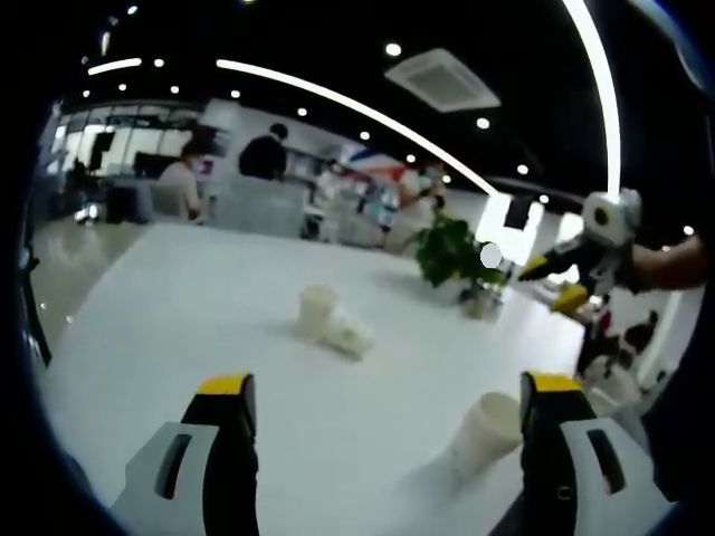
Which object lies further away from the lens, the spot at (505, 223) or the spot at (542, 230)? the spot at (542, 230)
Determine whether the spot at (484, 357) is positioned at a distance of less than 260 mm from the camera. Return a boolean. false
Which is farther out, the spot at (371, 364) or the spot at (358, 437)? the spot at (371, 364)
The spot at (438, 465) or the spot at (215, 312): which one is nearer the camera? the spot at (438, 465)
